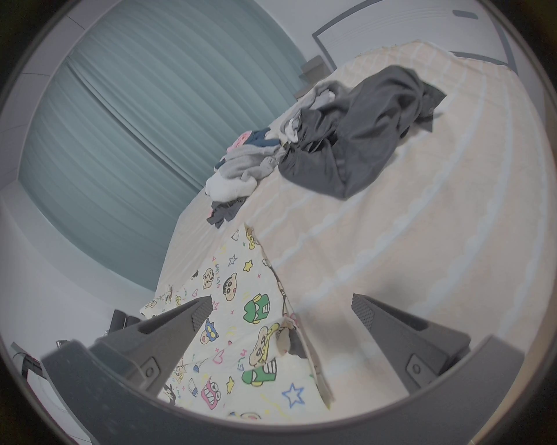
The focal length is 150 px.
(1) Compute the norm of the vector from the surface at (210, 173) to the surface at (162, 230). Answer in millimeters. Roughly is fine.
Solution: 836 mm
(2) Compute the norm of the vector from the surface at (210, 219) to the surface at (325, 164). Answer in millimeters. Roughly is fine.
Solution: 369 mm
(3) Compute the norm of the vector from the surface at (374, 114) to the surface at (282, 200). Answer in millimeters. Roughly is fine.
Solution: 223 mm
(4) Compute the depth of the surface at (210, 219) in camera coordinates. Answer in millimeters. Roughly is fine.
Solution: 455 mm
(5) Which one's nearer, the surface at (321, 118) or the surface at (210, 173)?
Solution: the surface at (321, 118)
